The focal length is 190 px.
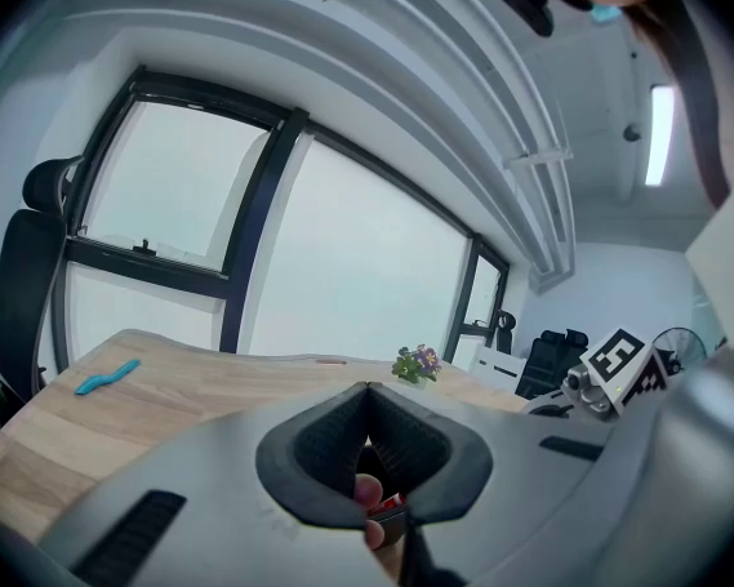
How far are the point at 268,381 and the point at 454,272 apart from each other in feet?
5.248

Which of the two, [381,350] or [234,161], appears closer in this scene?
[234,161]

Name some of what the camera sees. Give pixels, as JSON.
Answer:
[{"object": "ceiling strip light", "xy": [657, 132]}]

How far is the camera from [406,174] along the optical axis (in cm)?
108.6

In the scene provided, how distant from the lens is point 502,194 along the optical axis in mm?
1240

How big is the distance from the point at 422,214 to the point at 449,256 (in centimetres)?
44.7

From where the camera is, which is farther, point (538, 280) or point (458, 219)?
point (538, 280)

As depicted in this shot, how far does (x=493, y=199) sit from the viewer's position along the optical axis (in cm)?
123.6

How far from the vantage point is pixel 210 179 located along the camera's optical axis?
2.061ft

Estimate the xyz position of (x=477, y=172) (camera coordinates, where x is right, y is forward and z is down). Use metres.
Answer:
(0.756, 1.088, -0.820)

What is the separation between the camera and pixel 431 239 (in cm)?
139.1

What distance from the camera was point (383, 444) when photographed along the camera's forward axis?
88 mm

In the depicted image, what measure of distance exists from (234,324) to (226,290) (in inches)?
5.68

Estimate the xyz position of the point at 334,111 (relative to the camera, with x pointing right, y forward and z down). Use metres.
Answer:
(-0.143, 0.680, -0.828)

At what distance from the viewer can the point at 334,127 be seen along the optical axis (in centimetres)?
78.9

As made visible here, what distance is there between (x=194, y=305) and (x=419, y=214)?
4.638ft

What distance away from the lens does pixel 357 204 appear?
40.83 inches

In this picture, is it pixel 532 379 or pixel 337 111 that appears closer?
pixel 337 111
